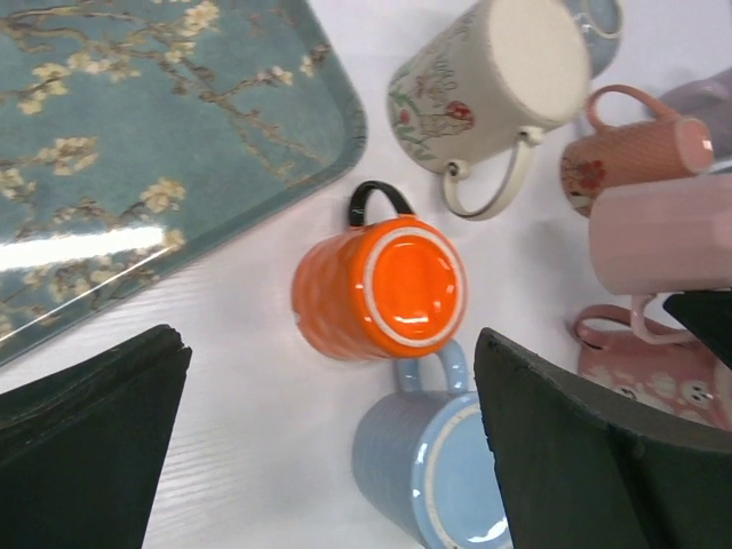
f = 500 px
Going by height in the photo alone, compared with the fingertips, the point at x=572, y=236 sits higher.
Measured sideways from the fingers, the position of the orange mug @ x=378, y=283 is 2.3 cm right.
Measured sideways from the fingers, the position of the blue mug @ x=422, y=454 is 5.0 cm right.
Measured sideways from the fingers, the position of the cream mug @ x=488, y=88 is 9.4 cm right.
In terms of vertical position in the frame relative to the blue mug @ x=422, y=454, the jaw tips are further up.
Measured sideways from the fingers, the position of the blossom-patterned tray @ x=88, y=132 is 14.6 cm left.
